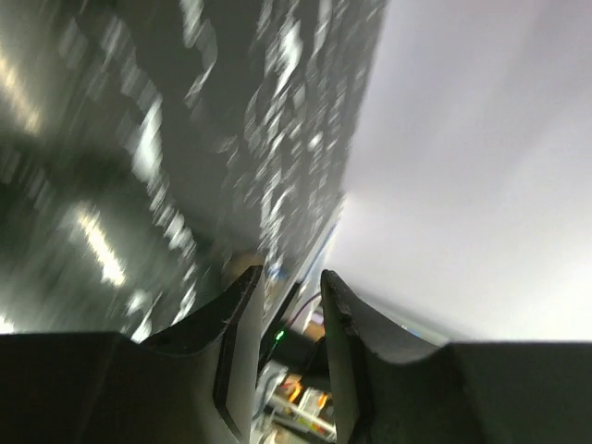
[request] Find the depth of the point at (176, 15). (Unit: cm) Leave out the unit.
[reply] 12
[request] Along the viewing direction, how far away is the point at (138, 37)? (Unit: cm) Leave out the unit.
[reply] 11
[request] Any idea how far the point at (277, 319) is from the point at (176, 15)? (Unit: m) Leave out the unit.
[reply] 0.47
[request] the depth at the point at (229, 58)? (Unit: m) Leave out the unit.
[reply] 0.17
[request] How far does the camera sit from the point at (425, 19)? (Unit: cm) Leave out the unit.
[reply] 44
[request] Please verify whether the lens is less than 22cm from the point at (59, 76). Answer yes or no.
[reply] yes
